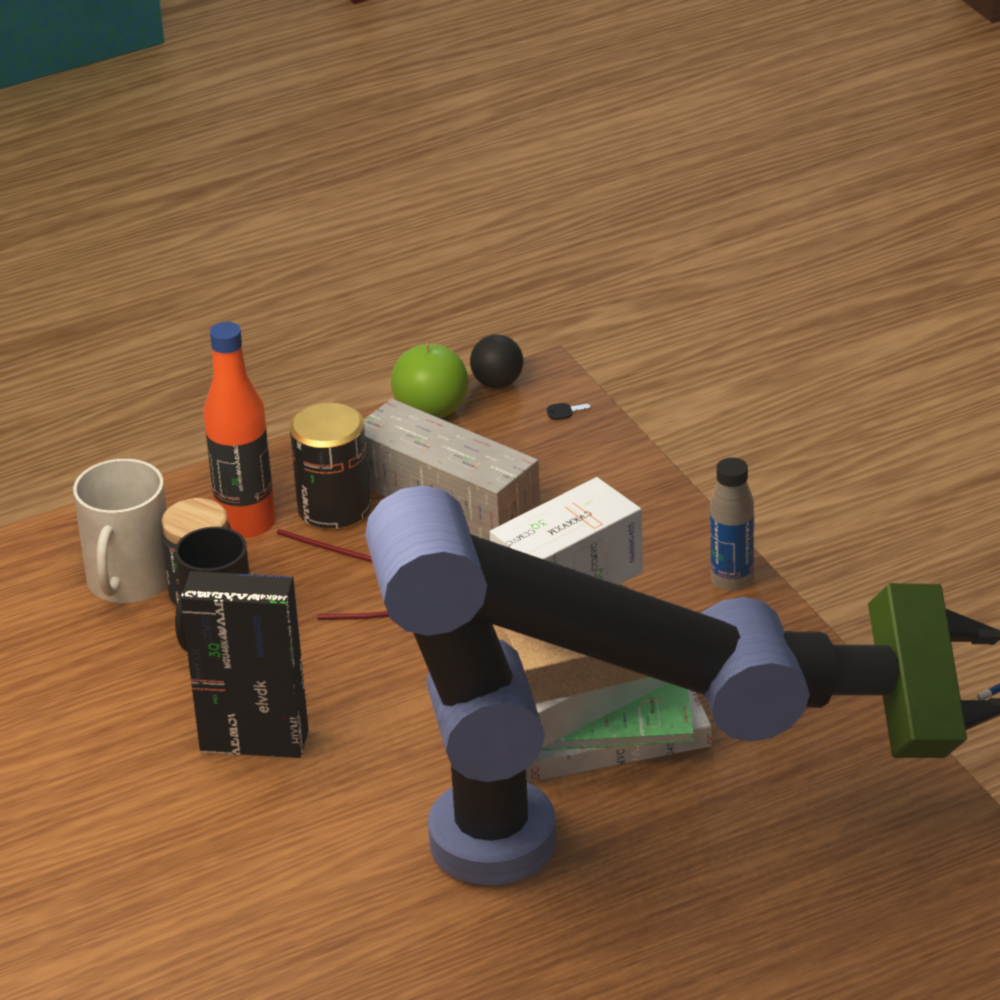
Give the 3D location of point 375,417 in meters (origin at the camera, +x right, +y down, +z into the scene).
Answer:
(-0.126, -0.084, 3.492)

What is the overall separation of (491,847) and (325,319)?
2064 millimetres

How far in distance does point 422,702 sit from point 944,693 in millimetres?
511

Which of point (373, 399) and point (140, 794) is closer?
point (140, 794)

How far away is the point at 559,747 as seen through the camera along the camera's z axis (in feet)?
10.294

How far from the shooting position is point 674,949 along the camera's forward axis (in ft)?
9.708

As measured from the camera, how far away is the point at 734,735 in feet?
9.760

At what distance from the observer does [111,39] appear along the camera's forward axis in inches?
220.79

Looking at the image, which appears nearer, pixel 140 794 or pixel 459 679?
pixel 459 679

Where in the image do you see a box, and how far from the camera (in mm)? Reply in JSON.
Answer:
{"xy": [449, 465], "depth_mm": 3421}

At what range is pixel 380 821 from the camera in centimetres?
310.6

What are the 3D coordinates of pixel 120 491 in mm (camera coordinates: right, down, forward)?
(-374, -8, 3399)

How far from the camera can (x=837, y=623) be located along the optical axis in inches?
172.57

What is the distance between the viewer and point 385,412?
349.8 cm

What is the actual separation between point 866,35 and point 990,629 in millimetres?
2660

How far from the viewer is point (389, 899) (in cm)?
302.4

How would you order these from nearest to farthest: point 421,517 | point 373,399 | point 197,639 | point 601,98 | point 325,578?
point 421,517
point 197,639
point 325,578
point 373,399
point 601,98

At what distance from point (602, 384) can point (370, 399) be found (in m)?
0.326
